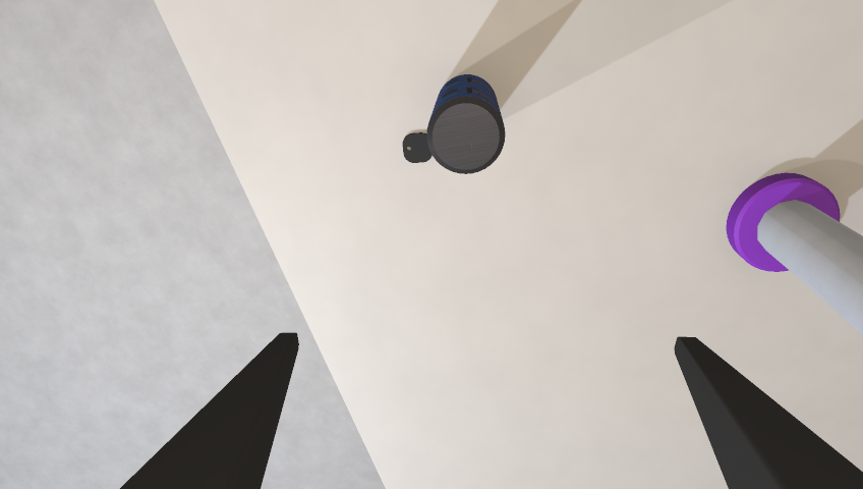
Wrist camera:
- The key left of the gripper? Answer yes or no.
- Yes.
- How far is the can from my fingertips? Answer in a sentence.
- Distance is 9.9 inches.
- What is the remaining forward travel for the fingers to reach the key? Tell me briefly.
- About 14.7 inches, forward only.
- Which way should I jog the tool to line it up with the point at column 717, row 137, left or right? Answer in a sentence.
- It's right for the point at column 717, row 137.
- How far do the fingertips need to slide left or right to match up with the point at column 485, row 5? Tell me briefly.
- Roughly 0.8 inches right.
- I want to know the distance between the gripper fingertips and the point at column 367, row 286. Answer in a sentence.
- The gap is 17.3 inches.
